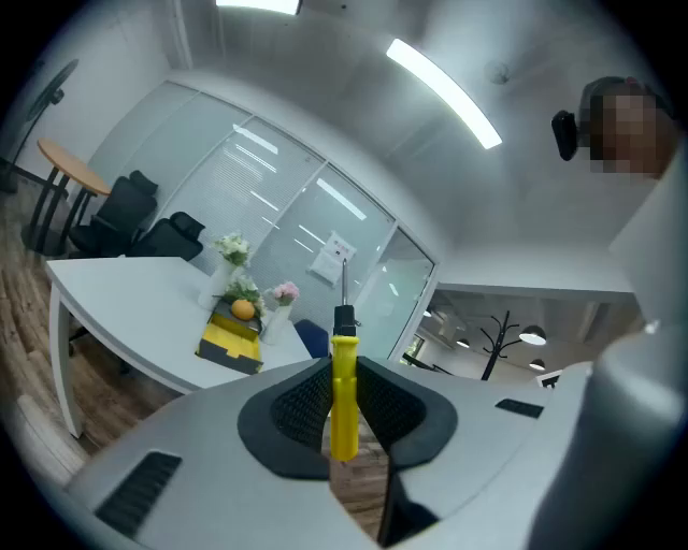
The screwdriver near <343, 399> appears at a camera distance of 0.10 m.
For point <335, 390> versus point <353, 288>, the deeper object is point <353, 288>.
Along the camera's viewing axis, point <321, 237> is 1.66 m out.
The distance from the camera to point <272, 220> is 1.47 m.
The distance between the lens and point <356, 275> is 1.80 m.
